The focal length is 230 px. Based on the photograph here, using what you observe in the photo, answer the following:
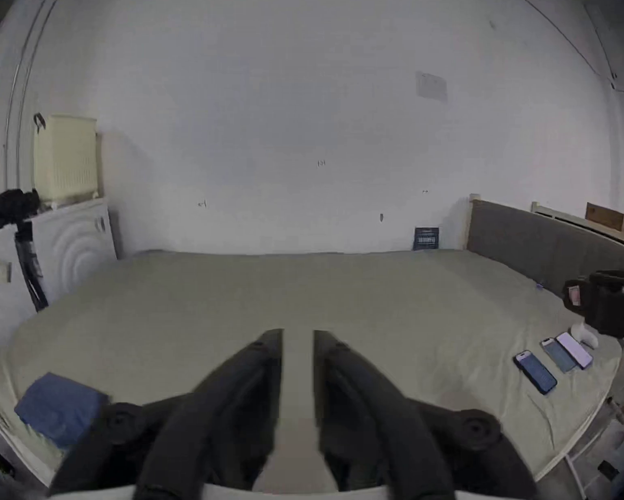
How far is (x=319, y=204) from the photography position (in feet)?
3.83

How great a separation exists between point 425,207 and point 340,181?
1.740 feet

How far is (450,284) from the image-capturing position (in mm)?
809

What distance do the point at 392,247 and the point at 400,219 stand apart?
0.17 m

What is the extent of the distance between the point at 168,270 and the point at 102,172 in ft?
2.83

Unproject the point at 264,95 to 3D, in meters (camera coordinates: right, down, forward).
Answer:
(-0.232, -0.769, 0.962)

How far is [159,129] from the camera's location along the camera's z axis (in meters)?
0.95

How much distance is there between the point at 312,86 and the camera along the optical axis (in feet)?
3.18

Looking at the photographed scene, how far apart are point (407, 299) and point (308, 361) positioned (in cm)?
42.1

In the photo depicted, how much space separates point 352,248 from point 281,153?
2.058 feet

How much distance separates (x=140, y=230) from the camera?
3.658 ft

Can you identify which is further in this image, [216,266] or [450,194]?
[450,194]

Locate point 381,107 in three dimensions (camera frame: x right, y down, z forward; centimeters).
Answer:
(37.5, -74.1, 103.3)

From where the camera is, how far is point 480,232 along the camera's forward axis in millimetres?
1085

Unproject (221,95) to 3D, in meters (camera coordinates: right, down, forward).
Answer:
(-0.451, -0.779, 0.937)

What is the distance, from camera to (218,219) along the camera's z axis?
114.2cm

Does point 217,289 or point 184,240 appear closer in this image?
point 217,289

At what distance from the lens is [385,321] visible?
61.9cm

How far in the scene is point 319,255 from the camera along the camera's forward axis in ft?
3.79

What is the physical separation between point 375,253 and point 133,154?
1475 millimetres

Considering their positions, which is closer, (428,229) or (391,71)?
(391,71)
